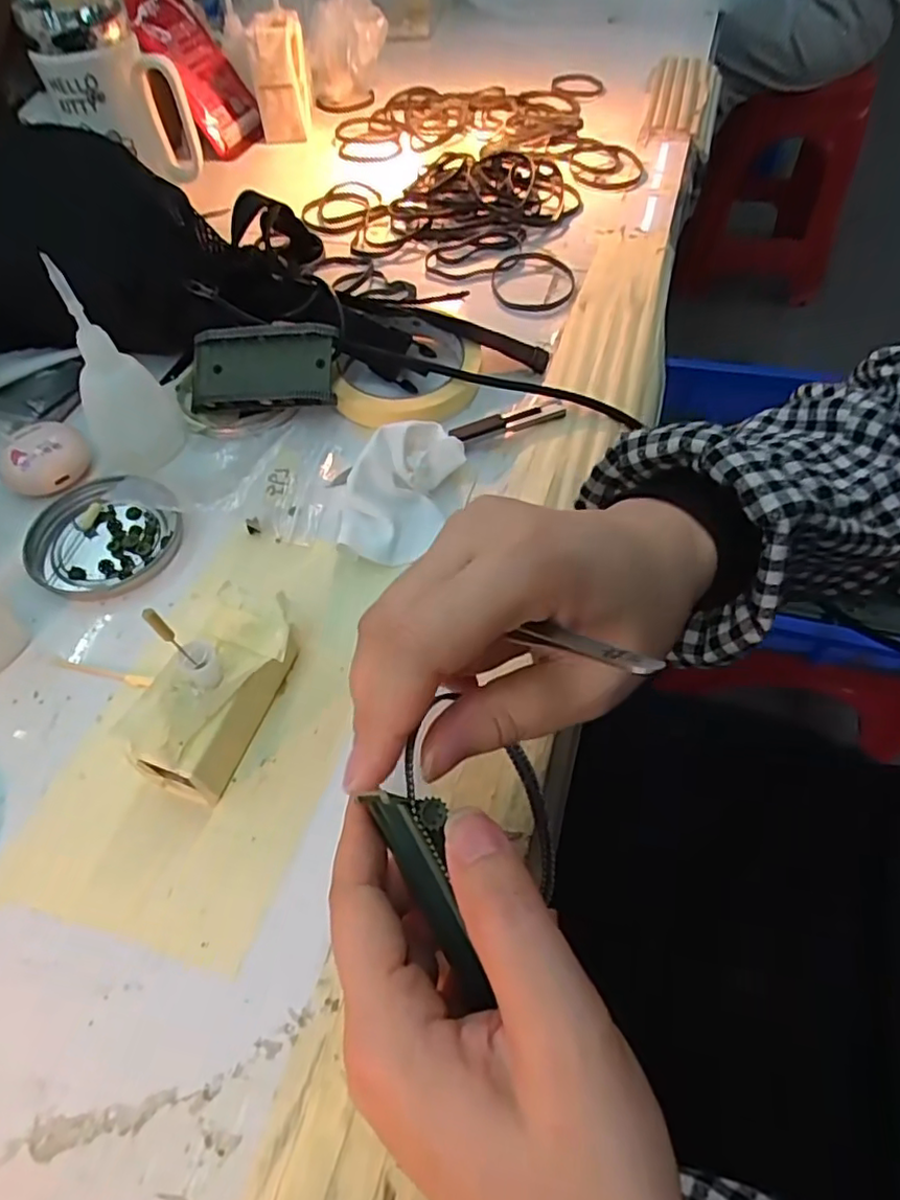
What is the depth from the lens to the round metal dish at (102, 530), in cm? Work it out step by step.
Edges: (24, 541), (181, 541)
Real size parallel to the image plane ≈ 8.4 cm
Size in pixels = 181 - 24 = 157 px
Focal length ≈ 640 px
Distance = focal length · real size / size in pixels = 640 · 8.4 / 157 = 34.2 cm
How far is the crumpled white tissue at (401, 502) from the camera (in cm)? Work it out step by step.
Edges: (424, 421), (375, 563)
Real size parallel to the image plane ≈ 7.7 cm
Size in pixels = √((424 - 375)² + (563 - 421)²) = 150 px
Distance = focal length · real size / size in pixels = 640 · 7.7 / 150 = 32.9 cm
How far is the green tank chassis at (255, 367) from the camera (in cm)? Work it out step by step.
Edges: (191, 367), (333, 365)
Real size parallel to the image plane ≈ 8.4 cm
Size in pixels = √((333 - 191)² + (367 - 365)²) = 142 px
Distance = focal length · real size / size in pixels = 640 · 8.4 / 142 = 37.9 cm
